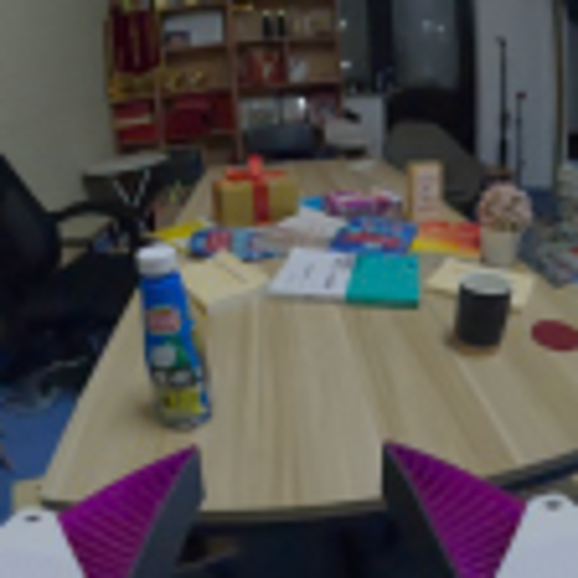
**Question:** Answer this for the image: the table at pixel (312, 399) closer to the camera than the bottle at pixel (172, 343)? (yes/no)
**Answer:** No.

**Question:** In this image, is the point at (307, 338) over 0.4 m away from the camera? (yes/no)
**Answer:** Yes.

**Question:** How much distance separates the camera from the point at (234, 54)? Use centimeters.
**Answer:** The point at (234, 54) sits about 308.9 cm away.

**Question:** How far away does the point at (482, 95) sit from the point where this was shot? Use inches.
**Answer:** Close to 139.1 in.

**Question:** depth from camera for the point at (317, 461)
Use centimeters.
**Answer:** That's 46.1 cm.

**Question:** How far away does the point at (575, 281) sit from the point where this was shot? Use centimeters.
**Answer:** 203.3 cm.

